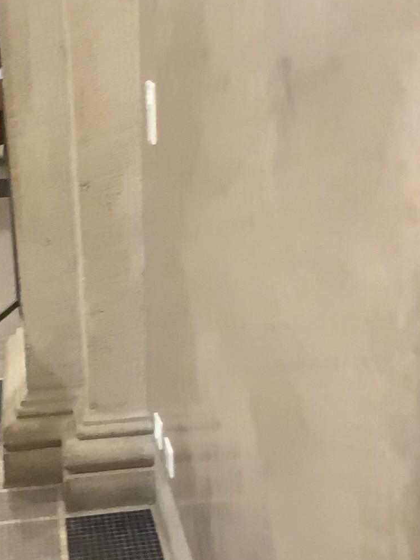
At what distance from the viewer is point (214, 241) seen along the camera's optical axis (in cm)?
154

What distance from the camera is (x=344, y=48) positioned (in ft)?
2.80

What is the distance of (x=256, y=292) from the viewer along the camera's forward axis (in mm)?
1266

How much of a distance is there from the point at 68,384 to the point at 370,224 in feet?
6.56

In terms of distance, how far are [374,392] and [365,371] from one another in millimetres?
26

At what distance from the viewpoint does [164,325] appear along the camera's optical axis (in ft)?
7.22

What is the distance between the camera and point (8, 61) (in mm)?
2475

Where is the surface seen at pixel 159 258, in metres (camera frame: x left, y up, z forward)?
(0.12, 0.05, 2.19)

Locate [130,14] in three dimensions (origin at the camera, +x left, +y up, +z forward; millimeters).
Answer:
(199, 663, 2275)

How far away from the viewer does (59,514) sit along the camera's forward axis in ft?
8.49

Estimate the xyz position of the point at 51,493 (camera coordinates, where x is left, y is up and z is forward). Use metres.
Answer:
(0.48, -0.65, 2.68)

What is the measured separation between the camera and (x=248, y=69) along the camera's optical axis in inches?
49.0

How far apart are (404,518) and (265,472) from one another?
21.2 inches

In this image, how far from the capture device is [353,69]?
834mm

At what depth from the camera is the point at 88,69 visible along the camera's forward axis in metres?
2.33
